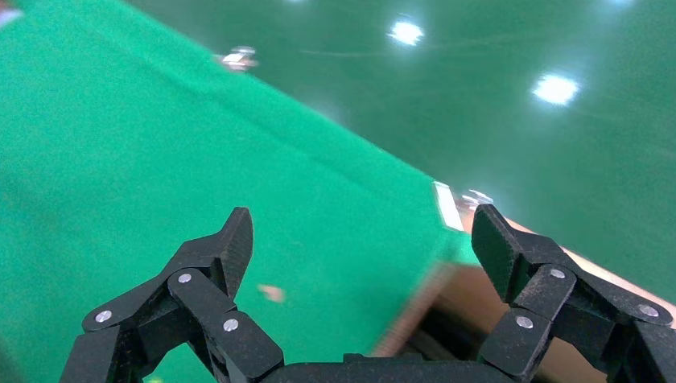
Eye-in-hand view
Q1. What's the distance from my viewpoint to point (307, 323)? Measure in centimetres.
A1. 45.6 centimetres from the camera.

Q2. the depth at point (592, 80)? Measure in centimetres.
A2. 50.3 centimetres or so.

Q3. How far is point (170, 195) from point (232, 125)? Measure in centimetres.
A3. Somewhere around 14.8 centimetres.

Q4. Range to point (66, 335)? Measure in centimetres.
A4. 49.8 centimetres.

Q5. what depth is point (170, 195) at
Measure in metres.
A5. Point (170, 195) sits about 0.551 metres away.

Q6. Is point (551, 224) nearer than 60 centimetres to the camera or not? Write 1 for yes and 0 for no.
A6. 1

